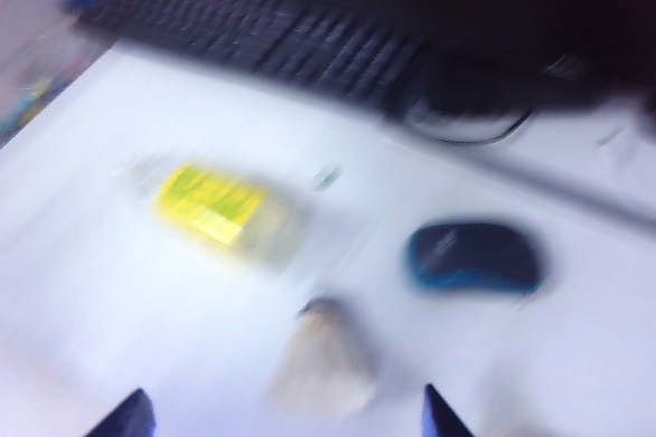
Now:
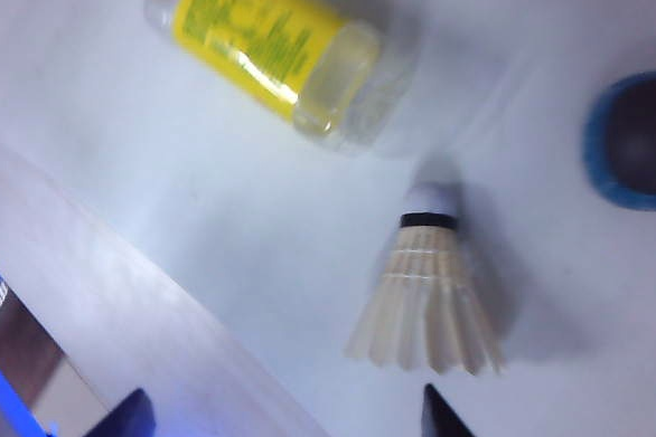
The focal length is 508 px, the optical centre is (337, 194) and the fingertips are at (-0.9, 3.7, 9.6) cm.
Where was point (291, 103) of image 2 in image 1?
[235, 232]
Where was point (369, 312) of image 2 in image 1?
[284, 363]
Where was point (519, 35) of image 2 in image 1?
[368, 211]
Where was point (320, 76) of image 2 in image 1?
[254, 219]
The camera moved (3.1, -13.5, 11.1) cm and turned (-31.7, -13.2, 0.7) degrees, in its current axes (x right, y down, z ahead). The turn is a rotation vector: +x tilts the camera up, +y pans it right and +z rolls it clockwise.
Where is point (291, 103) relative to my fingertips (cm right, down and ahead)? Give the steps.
Match in image 1: (235, 232)
Lens distortion: small
With the camera's turn undone = (235, 232) rotated by (31.7, 13.2, -0.7) degrees = (350, -68)
Shift in y = -68 − 103 = -171 px
Pixels from centre = -68 − 194 = -262 px
Depth = (focal length × move down − pixels from centre × move ahead) ÷ shift = (508 × (-13.5) − (-262) × 11.1) ÷ (-171) = (-6858 − (-2908.2)) ÷ (-171) = -3949.8 ÷ (-171) = 23.1 cm
Right of the camera = (x − centre x) × depth ÷ focal length = (291 − 337) × 23.1 ÷ 508 = -2.1 cm
Down from the camera = (y − centre y) × depth ÷ focal length = (103 − 194) × 23.1 ÷ 508 = -4.1 cm
Offset = (right, down, depth) − fingertips = (-2.1, -4.1, 23.1) − (-0.9, 3.7, 9.6) = (-1.2, -7.8, 13.5) cm
Would the fingertips close on that exact spot? no
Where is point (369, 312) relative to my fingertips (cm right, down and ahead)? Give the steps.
Match in image 1: (284, 363)
Lens distortion: small
With the camera's turn undone = (284, 363) rotated by (31.7, 13.2, -0.7) degrees = (405, 73)
Shift in y = 73 − 312 = -239 px
Pixels from centre = 73 − 194 = -121 px
Depth = (focal length × move down − pixels from centre × move ahead) ÷ shift = (508 × (-13.5) − (-121) × 11.1) ÷ (-239) = (-6858 − (-1343.1)) ÷ (-239) = -5514.9 ÷ (-239) = 23.1 cm
Right of the camera = (x − centre x) × depth ÷ focal length = (369 − 337) × 23.1 ÷ 508 = 1.5 cm
Down from the camera = (y − centre y) × depth ÷ focal length = (312 − 194) × 23.1 ÷ 508 = 5.4 cm
Offset = (right, down, depth) − fingertips = (1.5, 5.4, 23.1) − (-0.9, 3.7, 9.6) = (2.4, 1.7, 13.5) cm
Would the fingertips close on that exact spot? no
